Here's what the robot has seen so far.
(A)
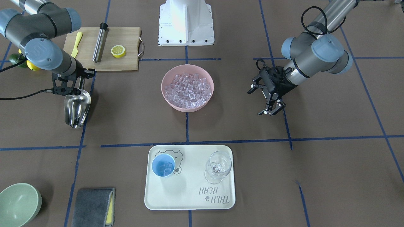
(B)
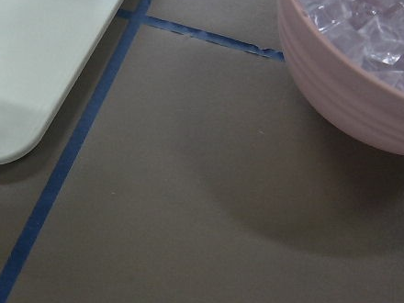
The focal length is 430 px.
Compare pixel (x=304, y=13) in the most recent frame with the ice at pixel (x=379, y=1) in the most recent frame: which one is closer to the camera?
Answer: pixel (x=304, y=13) in the most recent frame
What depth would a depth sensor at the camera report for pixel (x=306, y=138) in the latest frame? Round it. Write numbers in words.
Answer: thirty-one centimetres
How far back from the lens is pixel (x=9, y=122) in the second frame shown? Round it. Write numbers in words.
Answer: twenty-eight centimetres
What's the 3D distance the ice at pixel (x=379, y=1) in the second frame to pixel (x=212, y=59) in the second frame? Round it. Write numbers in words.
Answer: twelve centimetres
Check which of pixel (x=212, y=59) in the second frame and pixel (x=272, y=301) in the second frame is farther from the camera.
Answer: pixel (x=212, y=59) in the second frame
